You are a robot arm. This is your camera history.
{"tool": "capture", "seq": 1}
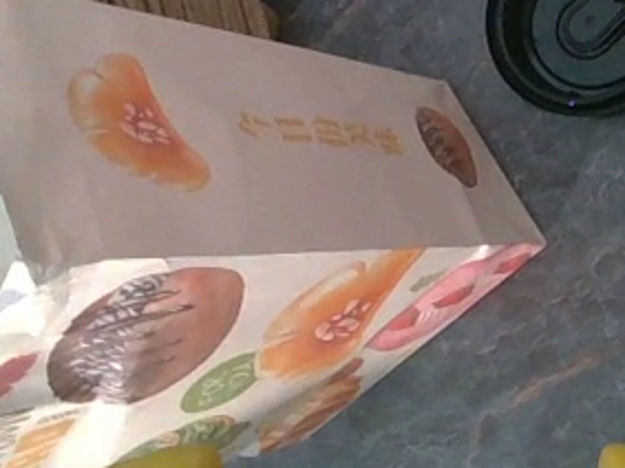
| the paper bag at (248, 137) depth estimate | 32.4 cm |
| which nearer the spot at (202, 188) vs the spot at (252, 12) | The spot at (202, 188) |
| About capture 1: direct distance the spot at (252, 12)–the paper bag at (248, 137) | 21.4 cm |
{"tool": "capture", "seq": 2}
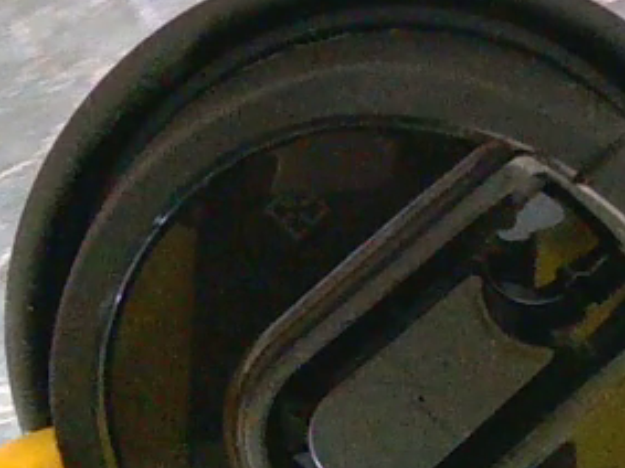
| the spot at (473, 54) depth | 8.2 cm |
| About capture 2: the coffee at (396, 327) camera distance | 8.3 cm |
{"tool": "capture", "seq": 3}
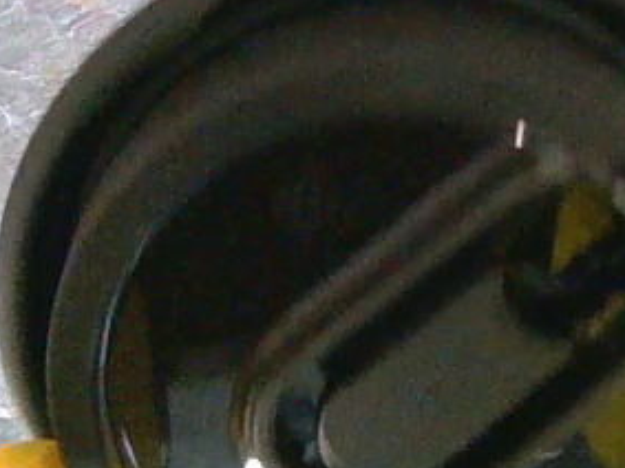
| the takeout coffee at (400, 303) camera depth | 8.2 cm |
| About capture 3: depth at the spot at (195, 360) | 8.6 cm |
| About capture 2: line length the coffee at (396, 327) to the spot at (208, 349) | 1.8 cm |
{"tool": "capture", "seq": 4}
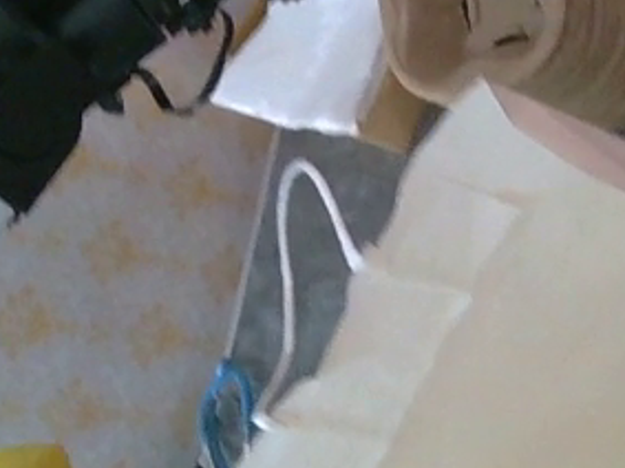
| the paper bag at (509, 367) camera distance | 34.0 cm |
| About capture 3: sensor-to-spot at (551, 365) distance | 8.3 cm |
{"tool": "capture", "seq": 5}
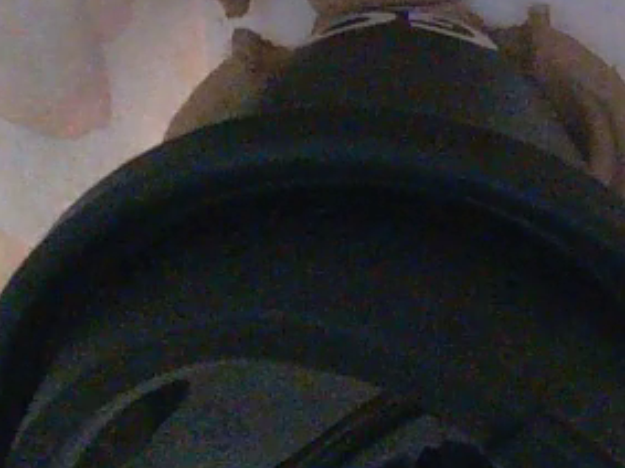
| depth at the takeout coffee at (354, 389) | 7.4 cm |
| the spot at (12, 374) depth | 9.2 cm |
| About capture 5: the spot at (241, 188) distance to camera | 8.3 cm |
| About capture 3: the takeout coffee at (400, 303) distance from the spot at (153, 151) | 2.7 cm |
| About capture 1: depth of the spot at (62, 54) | 29.5 cm |
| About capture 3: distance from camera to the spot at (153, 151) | 8.0 cm |
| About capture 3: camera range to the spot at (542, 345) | 8.3 cm |
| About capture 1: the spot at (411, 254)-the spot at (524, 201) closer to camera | The spot at (411, 254) |
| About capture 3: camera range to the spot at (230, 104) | 7.8 cm |
